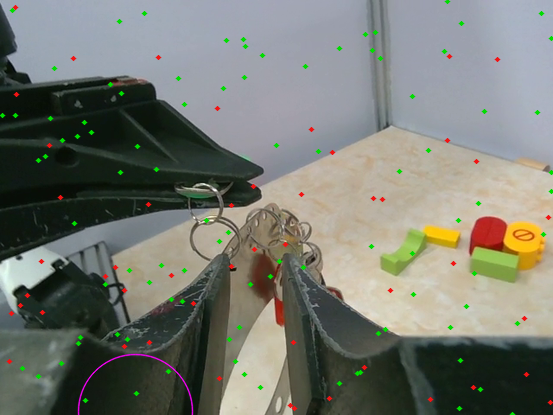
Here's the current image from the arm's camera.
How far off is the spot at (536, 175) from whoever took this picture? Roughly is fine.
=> 25 in.
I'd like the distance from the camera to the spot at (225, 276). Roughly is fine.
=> 5 in.
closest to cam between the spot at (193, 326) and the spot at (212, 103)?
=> The spot at (193, 326).
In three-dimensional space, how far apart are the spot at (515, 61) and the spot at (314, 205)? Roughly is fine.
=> 17 in.
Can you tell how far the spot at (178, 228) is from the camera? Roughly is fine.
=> 29 in.
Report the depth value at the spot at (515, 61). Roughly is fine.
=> 25 in.
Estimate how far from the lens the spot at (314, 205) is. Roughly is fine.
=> 28 in.
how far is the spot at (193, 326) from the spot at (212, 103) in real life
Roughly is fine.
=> 28 in.
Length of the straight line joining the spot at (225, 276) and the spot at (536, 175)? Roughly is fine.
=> 28 in.
